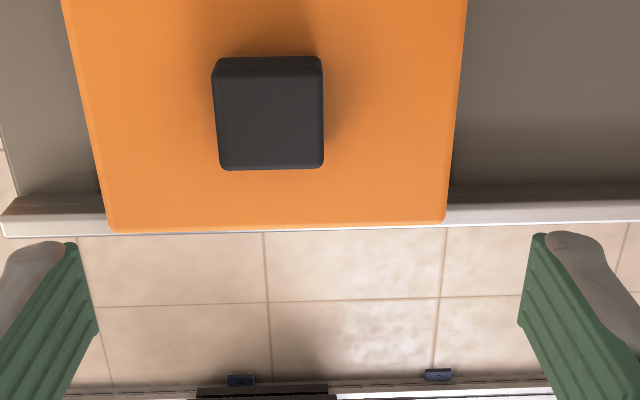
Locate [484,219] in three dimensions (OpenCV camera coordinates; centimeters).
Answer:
(4.7, 0.6, 17.4)

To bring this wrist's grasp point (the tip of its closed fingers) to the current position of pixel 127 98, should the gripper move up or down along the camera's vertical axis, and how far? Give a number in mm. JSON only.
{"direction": "up", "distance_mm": 42}

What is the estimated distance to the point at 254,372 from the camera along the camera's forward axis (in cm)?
135.5

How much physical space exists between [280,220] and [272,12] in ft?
0.175

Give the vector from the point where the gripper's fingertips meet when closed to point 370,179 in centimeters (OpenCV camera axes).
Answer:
(1.6, -2.3, 1.8)

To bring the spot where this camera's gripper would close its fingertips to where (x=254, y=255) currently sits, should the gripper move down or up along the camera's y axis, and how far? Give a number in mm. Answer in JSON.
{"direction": "down", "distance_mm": 92}

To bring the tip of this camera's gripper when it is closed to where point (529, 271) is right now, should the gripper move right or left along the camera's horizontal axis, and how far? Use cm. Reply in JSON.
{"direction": "right", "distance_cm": 4.8}

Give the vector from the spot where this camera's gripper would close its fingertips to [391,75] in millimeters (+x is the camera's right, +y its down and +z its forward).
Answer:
(20, -47, 5)

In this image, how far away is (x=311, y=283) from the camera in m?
1.239

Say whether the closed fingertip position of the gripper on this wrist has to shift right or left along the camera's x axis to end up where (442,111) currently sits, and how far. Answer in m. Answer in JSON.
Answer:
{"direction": "right", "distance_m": 0.032}

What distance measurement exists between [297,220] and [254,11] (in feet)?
0.178

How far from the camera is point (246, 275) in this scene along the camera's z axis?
1224mm

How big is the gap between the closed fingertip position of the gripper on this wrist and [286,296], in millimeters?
1135

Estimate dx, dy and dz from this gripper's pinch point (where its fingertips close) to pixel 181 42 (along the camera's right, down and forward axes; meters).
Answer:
(-0.028, -0.053, 0.000)

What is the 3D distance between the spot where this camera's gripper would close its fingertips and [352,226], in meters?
0.030

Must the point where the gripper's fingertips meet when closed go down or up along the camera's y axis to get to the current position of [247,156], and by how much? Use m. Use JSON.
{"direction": "up", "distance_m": 0.028}

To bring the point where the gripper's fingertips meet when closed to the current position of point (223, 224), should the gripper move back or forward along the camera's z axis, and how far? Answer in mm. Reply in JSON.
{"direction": "forward", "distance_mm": 23}

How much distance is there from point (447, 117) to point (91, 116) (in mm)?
85

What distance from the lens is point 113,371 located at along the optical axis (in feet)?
4.397

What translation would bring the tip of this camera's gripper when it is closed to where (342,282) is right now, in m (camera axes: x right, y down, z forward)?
(0.049, 0.151, 1.105)
